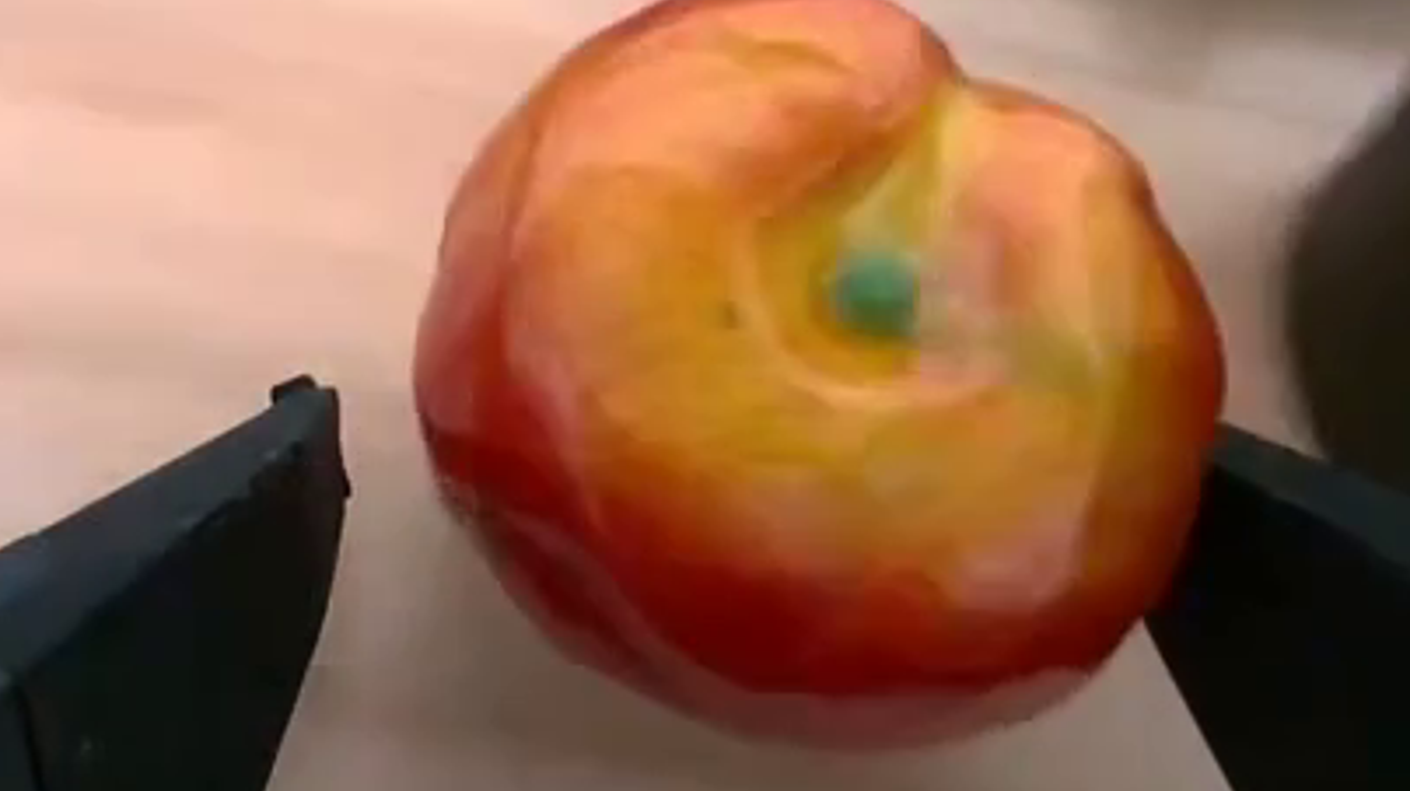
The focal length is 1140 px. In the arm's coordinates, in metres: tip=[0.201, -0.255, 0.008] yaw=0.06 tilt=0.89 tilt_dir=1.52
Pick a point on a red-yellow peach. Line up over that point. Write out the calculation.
Red-yellow peach: pixel (823, 351)
Where the gripper would land: (747, 432)
Offset right in the image ≈ -0.004 m
Offset up in the image ≈ -0.009 m, ignoring height (the point only appears above the landing spot because of the viewpoint)
Image right, in the arm's axes = (cos(yaw), sin(yaw)) = (cos(0.06), sin(0.06)) = (0.998, 0.060)
Image up, in the arm's axes = (-sin(yaw), cos(yaw)) = (-0.060, 0.998)
Move = offset right × image right + offset up × image up = -0.004 × (0.998, 0.060) + (-0.009) × (-0.060, 0.998) = (-0.003, -0.009) m
Goal = tip + move = (0.201, -0.255) + (-0.003, -0.009) = (0.198, -0.264) m
Distance to move = √((-0.003)² + (-0.009)²) = 0.009 m
Lined up before the move (within 0.02 m)? 0.009 < 0.02, so yes
